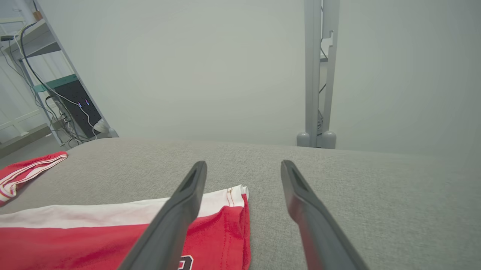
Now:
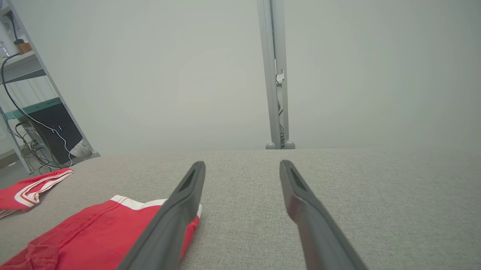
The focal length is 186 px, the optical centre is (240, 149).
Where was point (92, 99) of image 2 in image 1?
[104, 72]
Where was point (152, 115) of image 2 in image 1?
[164, 93]
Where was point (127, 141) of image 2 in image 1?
[141, 121]
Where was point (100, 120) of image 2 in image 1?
[113, 96]
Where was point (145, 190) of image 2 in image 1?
[123, 199]
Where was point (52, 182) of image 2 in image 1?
[41, 169]
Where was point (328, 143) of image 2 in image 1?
[384, 139]
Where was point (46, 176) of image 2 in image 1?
[39, 160]
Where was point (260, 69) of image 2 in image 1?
[300, 32]
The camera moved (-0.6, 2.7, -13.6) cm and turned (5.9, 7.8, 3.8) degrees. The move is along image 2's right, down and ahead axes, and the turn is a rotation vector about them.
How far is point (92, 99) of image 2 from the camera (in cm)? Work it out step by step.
In image 1: (104, 72)
Lens distortion: small
With the camera's turn undone = (104, 72) rotated by (-5.9, -7.8, -3.8) degrees = (62, 97)
Parallax in x = 62 - 92 = -30 px
Pixels from centre = 62 - 240 = -178 px
Depth = (focal length · move right - pixels from centre · move ahead) / parallax = (186 · (-0.6) - (-178) · (-13.6)) / (-30) = (-111.6 - 2420.8) / (-30) = -2532.4 / (-30) = 84.4 cm
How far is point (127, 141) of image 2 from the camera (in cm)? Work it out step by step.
In image 1: (141, 121)
Lens distortion: small
With the camera's turn undone = (141, 121) rotated by (-5.9, -7.8, -3.8) degrees = (106, 147)
Parallax in x = 106 - 127 = -21 px
Pixels from centre = 106 - 240 = -134 px
Depth = (focal length · move right - pixels from centre · move ahead) / parallax = (186 · (-0.6) - (-134) · (-13.6)) / (-21) = (-111.6 - 1822.4) / (-21) = -1934 / (-21) = 92.1 cm
